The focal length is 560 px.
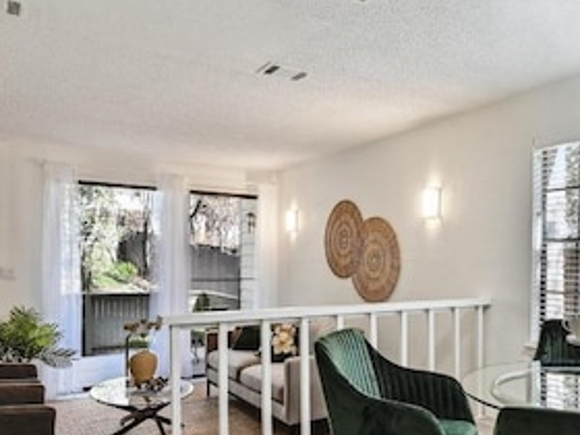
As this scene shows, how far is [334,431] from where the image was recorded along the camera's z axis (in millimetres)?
2015

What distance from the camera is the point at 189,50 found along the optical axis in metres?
3.40

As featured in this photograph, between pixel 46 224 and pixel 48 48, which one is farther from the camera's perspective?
pixel 46 224

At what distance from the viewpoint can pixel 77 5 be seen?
2931 mm

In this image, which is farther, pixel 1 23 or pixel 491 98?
pixel 491 98

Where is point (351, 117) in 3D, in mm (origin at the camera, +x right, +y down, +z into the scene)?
(528, -793, 4555)

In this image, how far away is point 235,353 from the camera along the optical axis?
5544 mm

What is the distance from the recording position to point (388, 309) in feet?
11.0

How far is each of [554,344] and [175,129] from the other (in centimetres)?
379

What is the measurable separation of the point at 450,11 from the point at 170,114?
275 cm

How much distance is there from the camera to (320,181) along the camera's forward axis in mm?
6310

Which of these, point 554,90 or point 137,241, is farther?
point 137,241

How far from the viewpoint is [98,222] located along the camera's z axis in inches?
263

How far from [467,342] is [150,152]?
3.98 m

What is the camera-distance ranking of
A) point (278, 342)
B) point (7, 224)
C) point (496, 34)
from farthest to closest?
point (7, 224) > point (278, 342) > point (496, 34)

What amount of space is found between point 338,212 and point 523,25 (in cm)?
337

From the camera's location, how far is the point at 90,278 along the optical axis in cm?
655

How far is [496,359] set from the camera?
12.2 ft

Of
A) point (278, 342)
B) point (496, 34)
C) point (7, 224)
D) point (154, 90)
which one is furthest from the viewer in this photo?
point (7, 224)

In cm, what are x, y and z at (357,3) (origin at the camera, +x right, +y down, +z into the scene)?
(33, -98, 264)

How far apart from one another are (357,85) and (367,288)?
2.16m

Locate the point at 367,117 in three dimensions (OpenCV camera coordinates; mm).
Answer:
(656, -793, 4517)

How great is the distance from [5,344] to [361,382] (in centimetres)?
405
